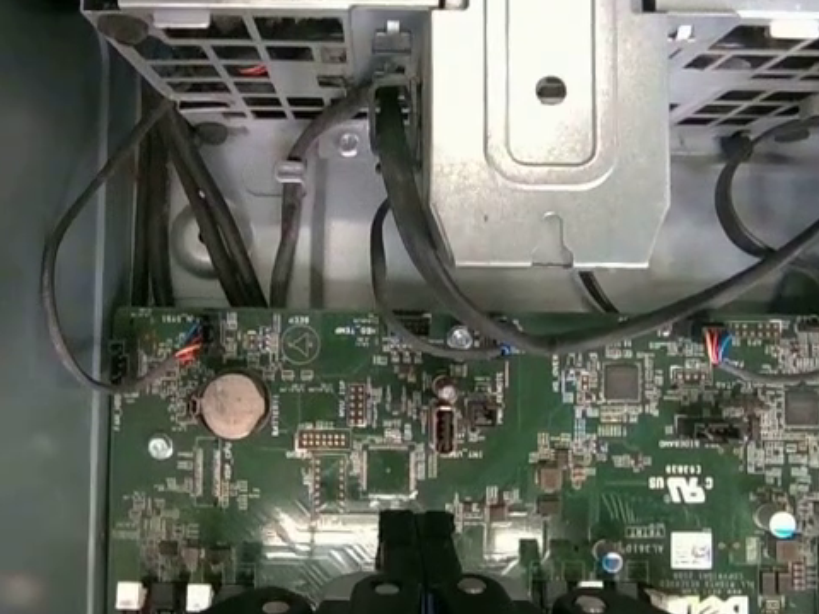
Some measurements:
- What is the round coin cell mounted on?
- The green circuit board
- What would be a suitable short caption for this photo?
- Inside a computer case with cables and motherboard
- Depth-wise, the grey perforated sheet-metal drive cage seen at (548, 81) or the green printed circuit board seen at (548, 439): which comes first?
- the grey perforated sheet-metal drive cage
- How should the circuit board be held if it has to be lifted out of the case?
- Hold it by its edges and avoid touching the components or contacts.
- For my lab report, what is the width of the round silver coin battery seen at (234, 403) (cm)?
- 2 cm
